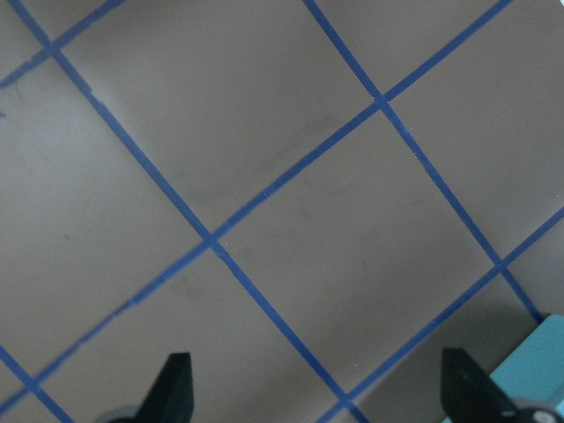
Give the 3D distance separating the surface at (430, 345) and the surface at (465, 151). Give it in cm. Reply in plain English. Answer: The direct distance between the surface at (430, 345) and the surface at (465, 151) works out to 22.8 cm.
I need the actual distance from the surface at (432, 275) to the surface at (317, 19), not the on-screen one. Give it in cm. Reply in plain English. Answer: The estimated distance from the surface at (317, 19) to the surface at (432, 275) is 31.1 cm.
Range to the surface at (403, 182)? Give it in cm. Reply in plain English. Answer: The picture puts the surface at (403, 182) at a depth of 45.7 cm.
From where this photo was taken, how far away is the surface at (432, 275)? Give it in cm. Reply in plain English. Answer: From the look of it, the surface at (432, 275) is 46.8 cm from the camera.
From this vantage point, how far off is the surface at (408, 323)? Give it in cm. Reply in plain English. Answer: Along the camera's viewing axis, the surface at (408, 323) is 46.9 cm out.
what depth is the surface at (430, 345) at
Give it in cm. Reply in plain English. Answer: Looking through the camera, the surface at (430, 345) is about 47.4 cm away.
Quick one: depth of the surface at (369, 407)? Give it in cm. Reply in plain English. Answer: Along the camera's viewing axis, the surface at (369, 407) is 47.1 cm out.
